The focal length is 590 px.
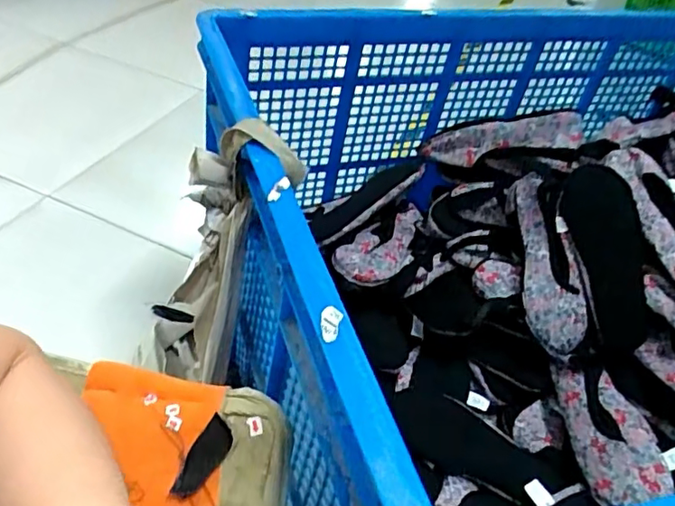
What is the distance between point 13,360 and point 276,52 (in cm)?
51.1

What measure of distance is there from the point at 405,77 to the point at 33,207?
82.4 centimetres

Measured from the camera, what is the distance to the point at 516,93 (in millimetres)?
987

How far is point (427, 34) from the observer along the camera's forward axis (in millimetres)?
818

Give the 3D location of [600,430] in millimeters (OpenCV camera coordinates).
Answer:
(316, 214, 736)

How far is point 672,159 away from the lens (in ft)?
3.35

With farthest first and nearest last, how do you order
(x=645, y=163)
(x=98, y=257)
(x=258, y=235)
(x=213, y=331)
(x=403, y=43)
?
(x=98, y=257) > (x=645, y=163) > (x=403, y=43) > (x=213, y=331) > (x=258, y=235)

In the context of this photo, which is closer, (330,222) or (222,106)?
(222,106)

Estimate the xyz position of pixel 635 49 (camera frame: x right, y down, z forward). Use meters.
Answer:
(0.511, -0.350, 1.054)

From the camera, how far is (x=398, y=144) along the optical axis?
933 mm

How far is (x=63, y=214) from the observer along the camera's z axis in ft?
3.88

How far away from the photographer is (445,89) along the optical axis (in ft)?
2.97

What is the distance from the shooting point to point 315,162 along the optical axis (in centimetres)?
87.9

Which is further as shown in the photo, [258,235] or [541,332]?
[541,332]

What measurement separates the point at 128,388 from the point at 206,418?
81mm

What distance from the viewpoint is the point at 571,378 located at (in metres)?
0.79

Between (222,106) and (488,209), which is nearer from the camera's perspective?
(222,106)

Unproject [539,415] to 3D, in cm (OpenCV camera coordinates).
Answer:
(27.7, 22.4, 83.7)

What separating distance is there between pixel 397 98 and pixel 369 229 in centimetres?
19.5

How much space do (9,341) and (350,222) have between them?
547 mm

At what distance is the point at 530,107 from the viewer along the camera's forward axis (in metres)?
1.01

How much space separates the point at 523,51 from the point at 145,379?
0.77 metres

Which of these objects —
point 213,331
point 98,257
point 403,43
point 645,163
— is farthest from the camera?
point 98,257
